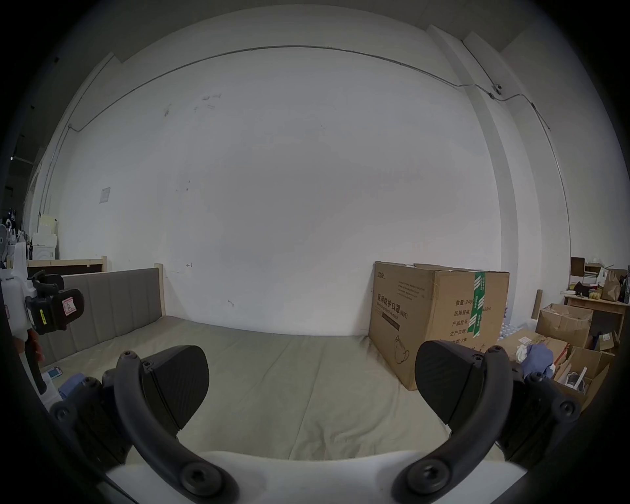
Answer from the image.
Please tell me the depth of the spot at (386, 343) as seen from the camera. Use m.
0.866

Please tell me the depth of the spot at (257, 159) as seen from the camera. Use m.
1.135

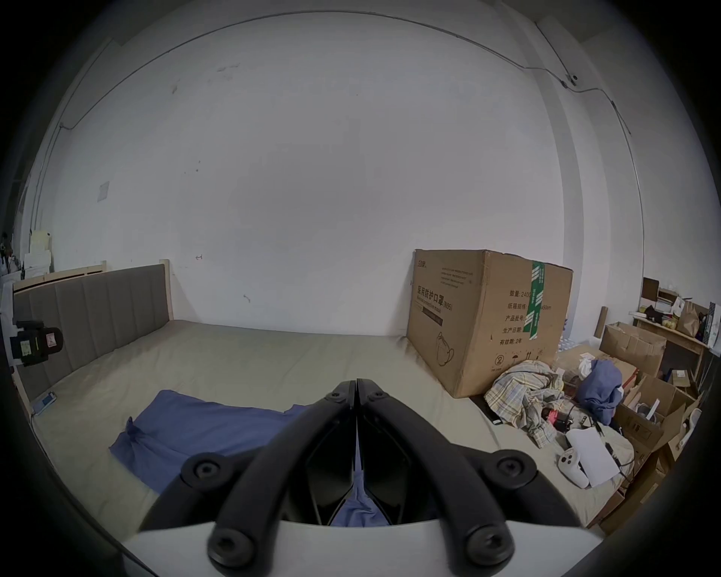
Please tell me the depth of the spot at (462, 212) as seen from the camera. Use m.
1.126

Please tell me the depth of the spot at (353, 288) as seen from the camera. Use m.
1.150

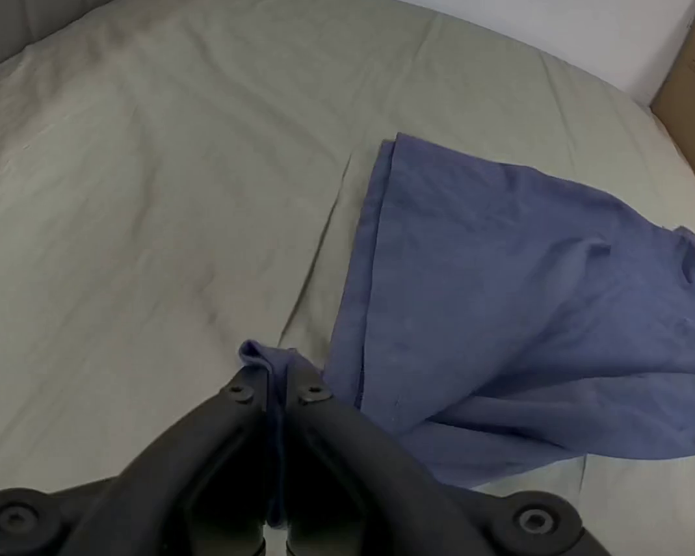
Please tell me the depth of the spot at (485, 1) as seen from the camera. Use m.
0.707

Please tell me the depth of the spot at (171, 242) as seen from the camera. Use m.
0.246

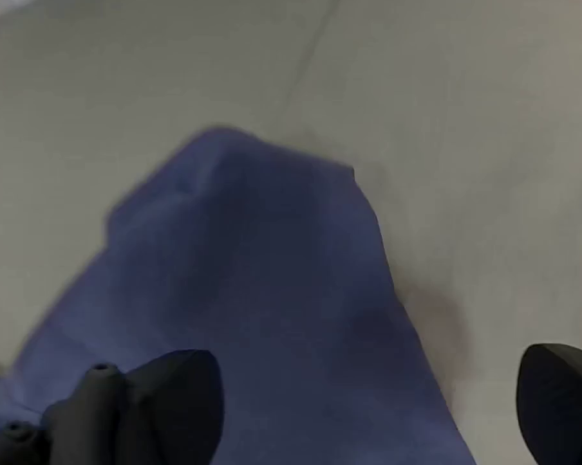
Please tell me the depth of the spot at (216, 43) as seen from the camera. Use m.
0.239

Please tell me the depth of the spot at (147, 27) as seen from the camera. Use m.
0.270

